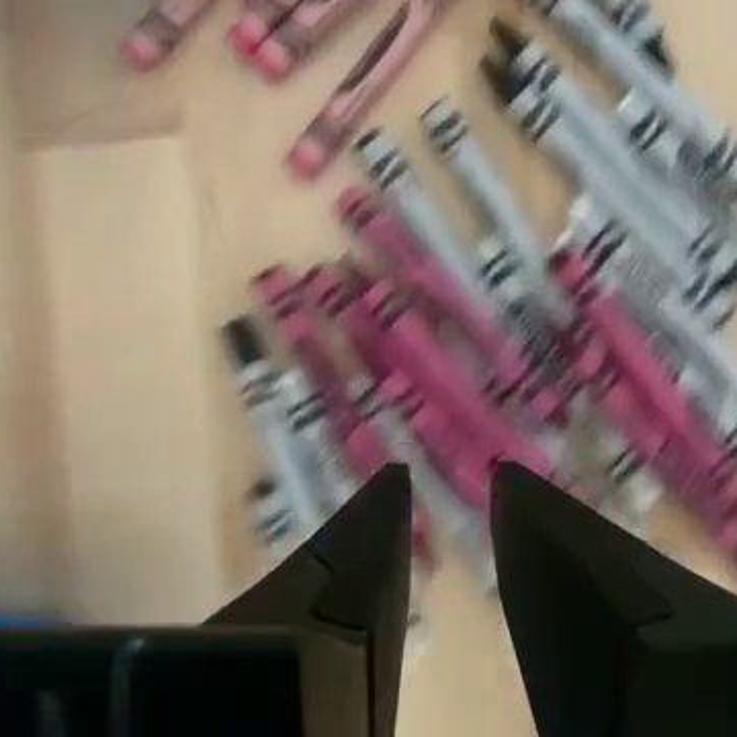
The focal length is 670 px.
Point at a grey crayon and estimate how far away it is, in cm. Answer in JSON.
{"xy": [447, 129], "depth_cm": 17.1}
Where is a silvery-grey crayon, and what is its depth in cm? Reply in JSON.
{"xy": [733, 164], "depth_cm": 17.0}
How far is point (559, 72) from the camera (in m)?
0.169
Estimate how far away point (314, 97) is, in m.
0.176
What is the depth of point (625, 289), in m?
0.170
